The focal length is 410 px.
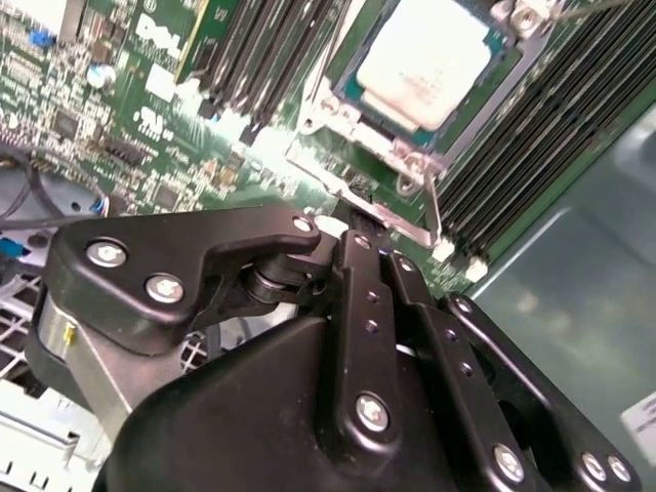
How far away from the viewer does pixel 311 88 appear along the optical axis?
0.587 feet

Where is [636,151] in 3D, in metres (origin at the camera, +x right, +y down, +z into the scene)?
(0.130, -0.039, 0.169)

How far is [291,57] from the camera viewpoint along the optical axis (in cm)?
17.3

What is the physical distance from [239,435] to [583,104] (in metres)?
0.186

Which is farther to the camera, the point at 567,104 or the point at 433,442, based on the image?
the point at 567,104

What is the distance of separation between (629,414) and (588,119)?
0.120 metres

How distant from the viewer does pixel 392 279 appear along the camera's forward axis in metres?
0.118

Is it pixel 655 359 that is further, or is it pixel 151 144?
pixel 151 144

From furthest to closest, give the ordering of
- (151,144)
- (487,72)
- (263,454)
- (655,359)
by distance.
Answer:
1. (151,144)
2. (487,72)
3. (655,359)
4. (263,454)

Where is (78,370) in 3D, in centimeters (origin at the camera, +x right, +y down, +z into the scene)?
(-4.3, 2.2, 7.0)

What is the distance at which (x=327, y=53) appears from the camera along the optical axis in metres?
0.171

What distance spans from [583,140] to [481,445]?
0.161m

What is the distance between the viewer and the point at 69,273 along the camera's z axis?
0.064 meters

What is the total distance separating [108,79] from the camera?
0.187 meters

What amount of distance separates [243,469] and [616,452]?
0.272ft

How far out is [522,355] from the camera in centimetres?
10.9

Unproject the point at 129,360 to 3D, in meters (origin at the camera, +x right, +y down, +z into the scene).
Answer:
(-0.033, 0.019, 0.067)

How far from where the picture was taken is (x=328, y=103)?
177 mm

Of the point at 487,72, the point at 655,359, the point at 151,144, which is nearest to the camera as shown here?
the point at 655,359

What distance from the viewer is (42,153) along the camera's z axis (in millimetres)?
209

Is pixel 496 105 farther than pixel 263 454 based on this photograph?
Yes

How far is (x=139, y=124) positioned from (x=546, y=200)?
19.9 cm

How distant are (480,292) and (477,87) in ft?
0.336
